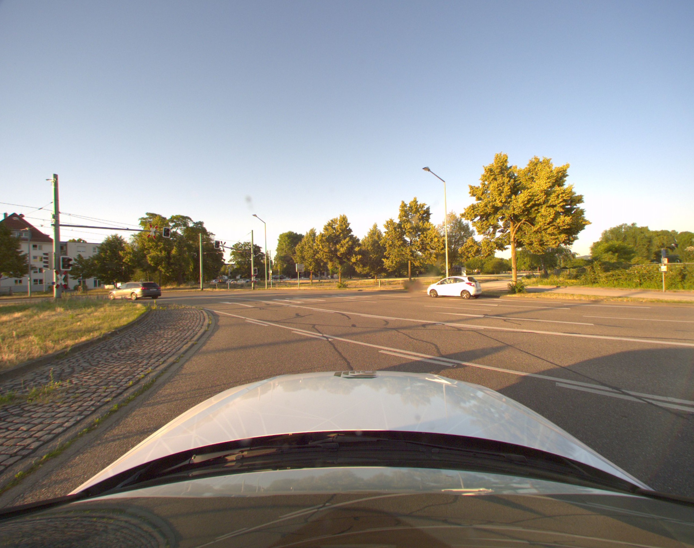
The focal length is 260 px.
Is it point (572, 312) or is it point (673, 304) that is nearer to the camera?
point (572, 312)

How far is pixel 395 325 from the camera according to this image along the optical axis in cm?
790

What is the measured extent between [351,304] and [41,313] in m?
13.2

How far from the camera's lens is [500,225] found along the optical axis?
20.1 metres

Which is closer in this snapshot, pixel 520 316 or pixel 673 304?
pixel 520 316

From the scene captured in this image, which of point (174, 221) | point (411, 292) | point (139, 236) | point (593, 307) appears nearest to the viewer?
point (593, 307)

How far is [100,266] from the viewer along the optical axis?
43.8 m

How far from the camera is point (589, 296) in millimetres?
16262

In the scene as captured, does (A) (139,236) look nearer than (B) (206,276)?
Yes

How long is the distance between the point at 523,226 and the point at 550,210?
4.28 metres

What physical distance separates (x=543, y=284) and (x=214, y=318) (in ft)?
90.1

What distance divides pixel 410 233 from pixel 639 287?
17542mm

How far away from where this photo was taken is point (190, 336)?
651 cm

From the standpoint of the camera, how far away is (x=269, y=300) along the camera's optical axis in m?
17.7

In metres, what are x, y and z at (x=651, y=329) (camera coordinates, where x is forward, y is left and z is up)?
(6.93, -8.00, -1.51)

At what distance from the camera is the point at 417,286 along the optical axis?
26.7m

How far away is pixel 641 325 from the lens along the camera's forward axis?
7.56 m

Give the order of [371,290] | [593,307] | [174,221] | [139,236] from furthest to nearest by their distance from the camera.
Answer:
[174,221] → [139,236] → [371,290] → [593,307]

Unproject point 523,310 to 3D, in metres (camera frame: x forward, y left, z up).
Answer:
(10.89, -7.21, -1.59)

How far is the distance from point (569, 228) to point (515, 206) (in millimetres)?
4776

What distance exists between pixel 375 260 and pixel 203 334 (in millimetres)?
33830

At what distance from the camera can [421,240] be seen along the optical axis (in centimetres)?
2520

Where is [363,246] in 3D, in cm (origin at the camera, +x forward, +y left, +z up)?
(3851, -174, 385)
